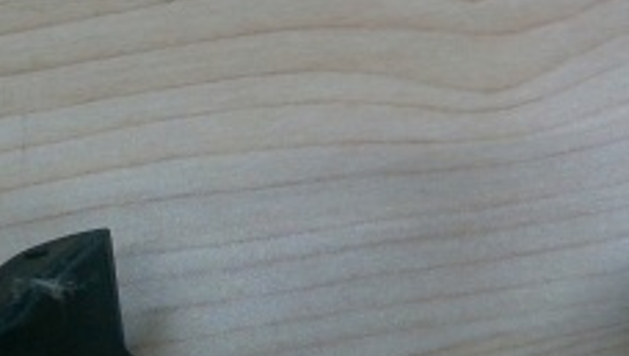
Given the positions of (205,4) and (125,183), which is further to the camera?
(205,4)

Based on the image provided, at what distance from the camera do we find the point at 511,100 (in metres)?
0.12

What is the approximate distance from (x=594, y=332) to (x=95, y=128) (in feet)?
0.32

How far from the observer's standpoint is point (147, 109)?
0.393 ft

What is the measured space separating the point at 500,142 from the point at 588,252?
2.6 centimetres

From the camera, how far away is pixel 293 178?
11.1cm

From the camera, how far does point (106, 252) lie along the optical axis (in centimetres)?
8.0

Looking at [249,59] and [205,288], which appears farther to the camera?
[249,59]

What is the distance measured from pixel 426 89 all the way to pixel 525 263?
0.04m

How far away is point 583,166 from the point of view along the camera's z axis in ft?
0.36

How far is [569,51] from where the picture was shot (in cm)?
12.3

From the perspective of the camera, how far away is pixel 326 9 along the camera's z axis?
0.430ft

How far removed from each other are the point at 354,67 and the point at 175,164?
0.04 meters

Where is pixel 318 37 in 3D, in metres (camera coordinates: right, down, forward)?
(0.001, -0.029, 0.127)

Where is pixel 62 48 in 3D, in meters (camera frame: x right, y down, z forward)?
(-0.051, -0.026, 0.128)

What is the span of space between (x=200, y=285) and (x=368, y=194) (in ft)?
0.11

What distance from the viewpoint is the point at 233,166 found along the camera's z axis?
0.11 m

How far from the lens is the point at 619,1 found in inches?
5.11

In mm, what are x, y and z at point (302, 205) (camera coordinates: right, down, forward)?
(-2, 5, 108)

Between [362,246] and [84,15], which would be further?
[84,15]
